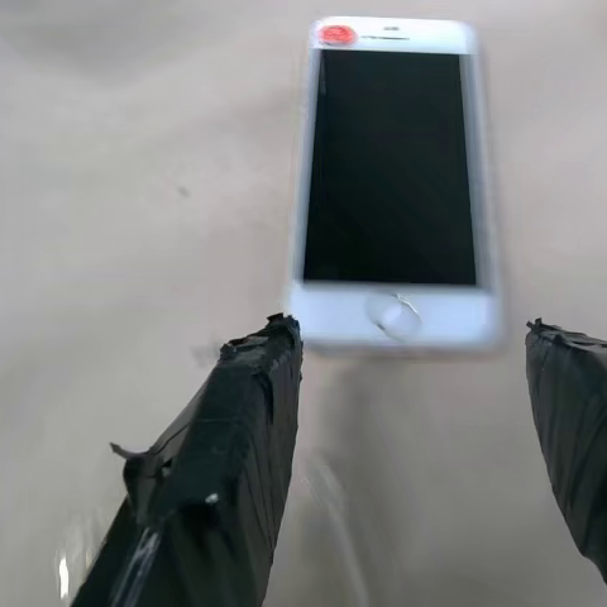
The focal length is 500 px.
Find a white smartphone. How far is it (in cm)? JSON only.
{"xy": [392, 271], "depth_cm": 13.5}
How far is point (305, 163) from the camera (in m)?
0.151
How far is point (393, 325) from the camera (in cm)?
12.8
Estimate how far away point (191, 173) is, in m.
0.154
